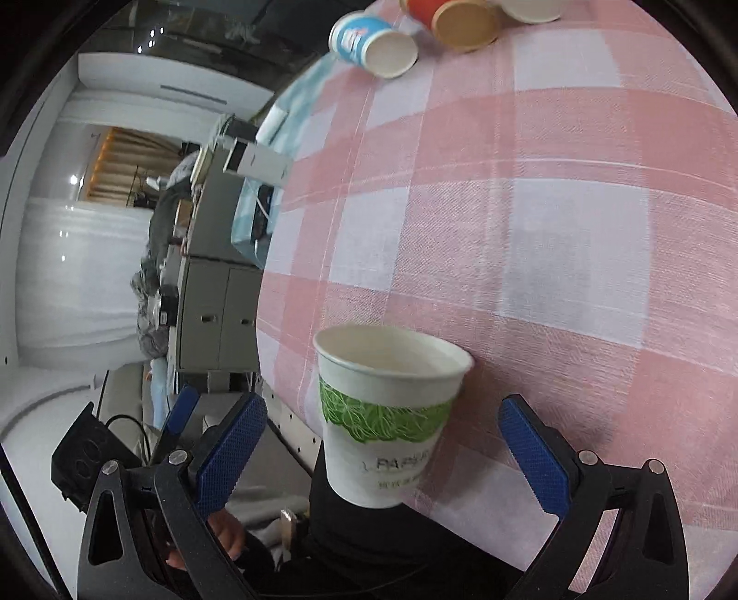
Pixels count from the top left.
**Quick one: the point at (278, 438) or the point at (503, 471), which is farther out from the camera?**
the point at (278, 438)

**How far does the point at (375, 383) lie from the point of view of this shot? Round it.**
0.10 m

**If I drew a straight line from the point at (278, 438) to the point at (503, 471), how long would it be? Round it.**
1.46 m

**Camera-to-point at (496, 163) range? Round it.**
0.14 m

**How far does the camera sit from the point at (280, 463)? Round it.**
1.08 m

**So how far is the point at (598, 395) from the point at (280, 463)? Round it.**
1.27 m

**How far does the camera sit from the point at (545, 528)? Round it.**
0.10 m

